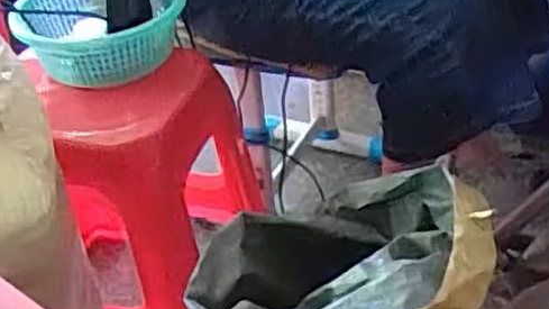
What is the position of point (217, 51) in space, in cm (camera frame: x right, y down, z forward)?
(-9.4, -17.0, 122.3)

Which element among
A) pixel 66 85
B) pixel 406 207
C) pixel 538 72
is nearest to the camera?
pixel 406 207

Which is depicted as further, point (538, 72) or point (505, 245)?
point (538, 72)

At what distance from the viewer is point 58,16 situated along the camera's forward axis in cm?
100.6

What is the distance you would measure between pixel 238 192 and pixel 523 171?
2.114ft

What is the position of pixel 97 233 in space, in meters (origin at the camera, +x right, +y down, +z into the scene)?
(-0.245, 0.109, 1.034)

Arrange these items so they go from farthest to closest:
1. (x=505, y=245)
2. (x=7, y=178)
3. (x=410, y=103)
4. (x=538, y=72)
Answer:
1. (x=538, y=72)
2. (x=505, y=245)
3. (x=410, y=103)
4. (x=7, y=178)

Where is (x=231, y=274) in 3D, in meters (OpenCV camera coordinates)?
(-0.046, 0.128, 0.803)

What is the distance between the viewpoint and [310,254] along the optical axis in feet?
2.802

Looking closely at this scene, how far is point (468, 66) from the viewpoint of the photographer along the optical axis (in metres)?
1.082

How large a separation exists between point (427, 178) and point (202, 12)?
461 millimetres

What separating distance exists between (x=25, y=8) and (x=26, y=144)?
1.193 feet

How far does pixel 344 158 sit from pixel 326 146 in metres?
0.048

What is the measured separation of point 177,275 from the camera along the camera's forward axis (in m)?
1.066

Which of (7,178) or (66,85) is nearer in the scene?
(7,178)

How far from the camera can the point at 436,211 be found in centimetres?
92.1

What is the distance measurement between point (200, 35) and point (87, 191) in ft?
1.150

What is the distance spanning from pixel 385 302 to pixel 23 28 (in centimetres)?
64.3

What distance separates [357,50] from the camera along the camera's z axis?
3.611 feet

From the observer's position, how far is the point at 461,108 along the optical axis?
1131mm

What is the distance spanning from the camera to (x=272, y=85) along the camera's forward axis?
1559 millimetres

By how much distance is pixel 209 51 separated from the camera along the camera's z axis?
4.039 ft

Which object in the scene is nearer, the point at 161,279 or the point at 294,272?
the point at 294,272
